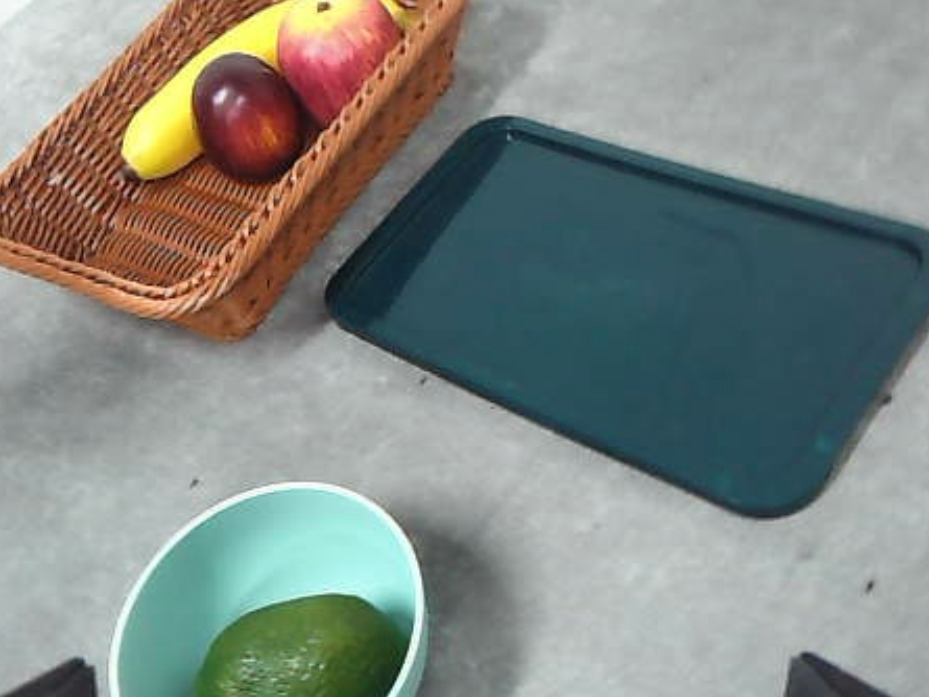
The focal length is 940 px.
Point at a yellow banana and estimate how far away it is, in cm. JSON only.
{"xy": [184, 99], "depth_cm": 54.9}
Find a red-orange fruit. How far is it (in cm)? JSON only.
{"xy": [337, 42], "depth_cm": 50.2}
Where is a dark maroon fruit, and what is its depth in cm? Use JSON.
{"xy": [251, 115], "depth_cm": 51.5}
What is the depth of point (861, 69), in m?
0.493
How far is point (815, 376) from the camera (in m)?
0.396
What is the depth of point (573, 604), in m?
0.374
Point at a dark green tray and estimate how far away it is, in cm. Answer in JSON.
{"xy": [644, 307], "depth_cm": 44.0}
